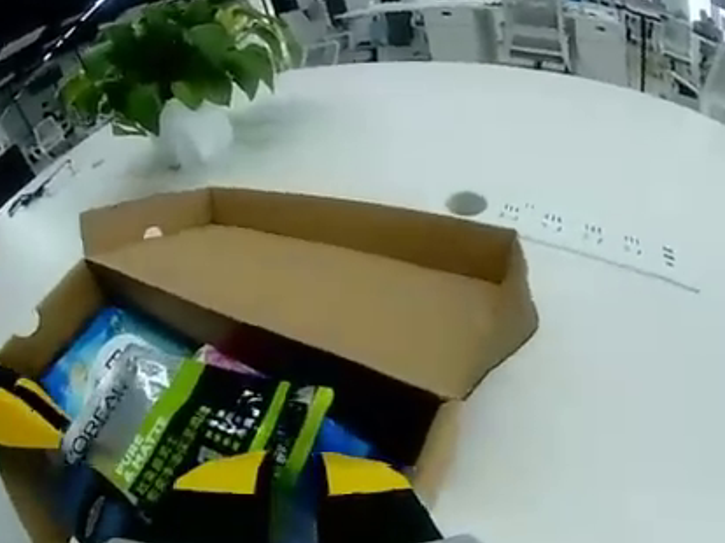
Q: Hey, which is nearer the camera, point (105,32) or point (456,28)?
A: point (105,32)
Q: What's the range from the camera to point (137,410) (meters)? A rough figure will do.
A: 0.15
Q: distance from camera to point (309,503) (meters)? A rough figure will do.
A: 0.12
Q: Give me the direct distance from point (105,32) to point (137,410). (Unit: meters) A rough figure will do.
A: 0.50
